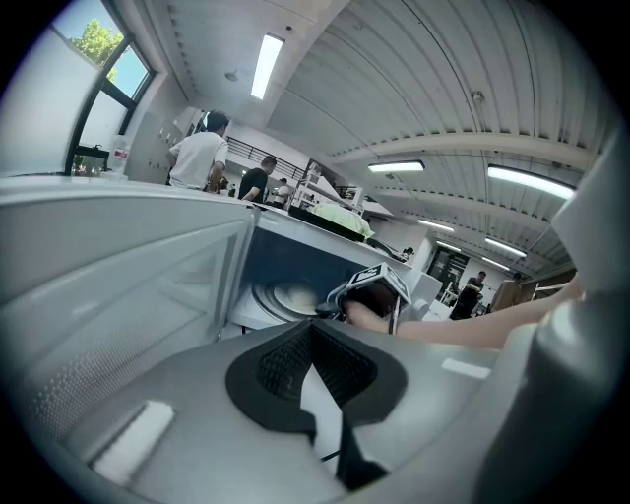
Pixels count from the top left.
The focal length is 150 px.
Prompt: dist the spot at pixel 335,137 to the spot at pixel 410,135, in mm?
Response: It comes to 1477mm.

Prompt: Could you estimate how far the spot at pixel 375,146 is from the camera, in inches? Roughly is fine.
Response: I'd say 93in.

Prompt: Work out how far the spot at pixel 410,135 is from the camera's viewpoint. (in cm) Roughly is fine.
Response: Close to 169cm.

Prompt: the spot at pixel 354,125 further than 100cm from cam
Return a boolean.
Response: True

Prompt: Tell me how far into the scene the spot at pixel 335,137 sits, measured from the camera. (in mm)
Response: Roughly 2568mm.

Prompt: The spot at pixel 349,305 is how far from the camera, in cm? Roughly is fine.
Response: Looks like 23cm.

